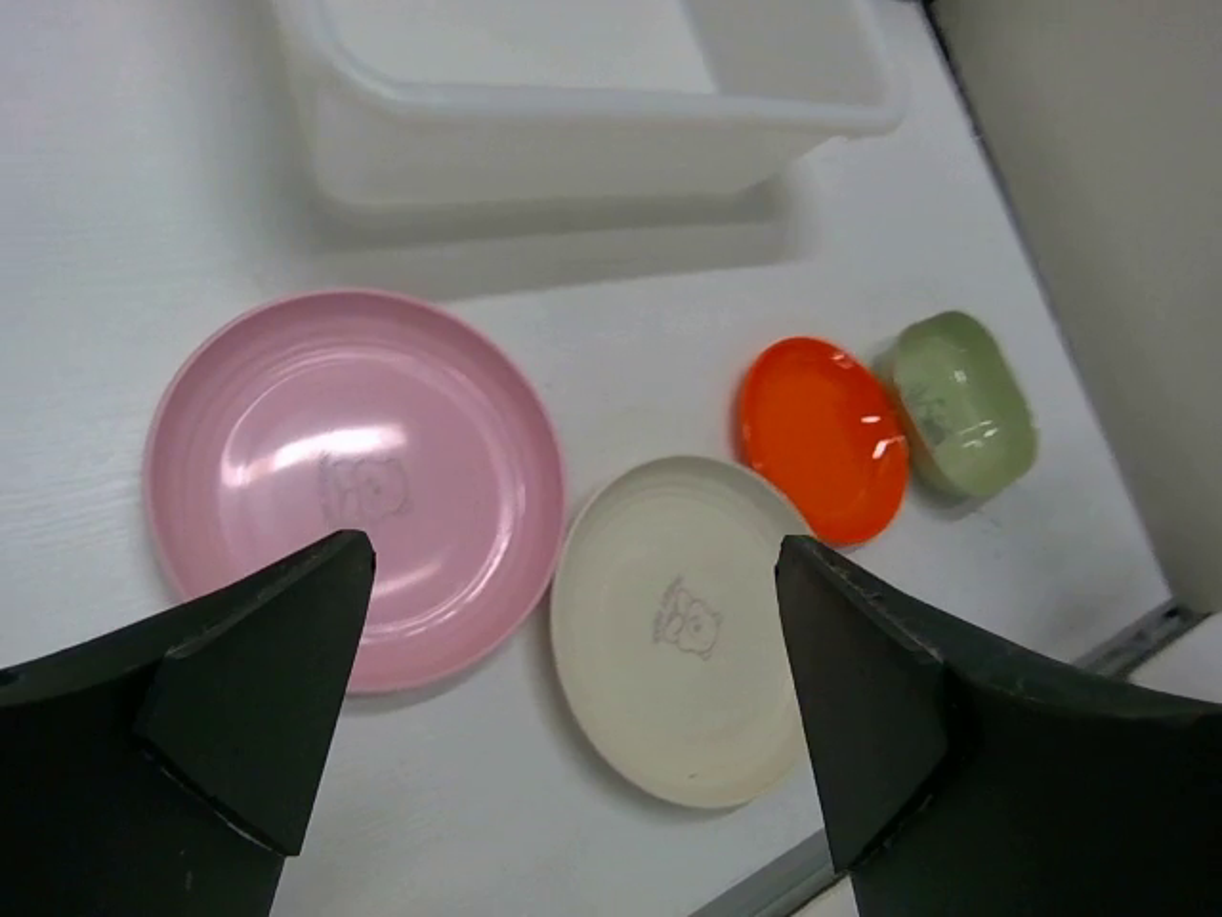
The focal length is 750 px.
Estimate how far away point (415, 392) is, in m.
0.40
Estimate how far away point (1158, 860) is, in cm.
5.2
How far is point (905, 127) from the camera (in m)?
0.70
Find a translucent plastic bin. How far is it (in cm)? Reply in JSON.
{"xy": [440, 104], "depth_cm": 31.6}
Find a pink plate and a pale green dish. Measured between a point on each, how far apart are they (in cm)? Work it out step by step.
Pink plate: at (346, 409), depth ≈ 38.3 cm
Pale green dish: at (961, 402), depth ≈ 62.0 cm
Gap in the image plane ≈ 43.2 cm
Depth gap = 62.0 − 38.3 = 23.7 cm
Total distance = √(gap in the image plane² + depth gap²) = √(43.2² + 23.7²) = 49.3 cm
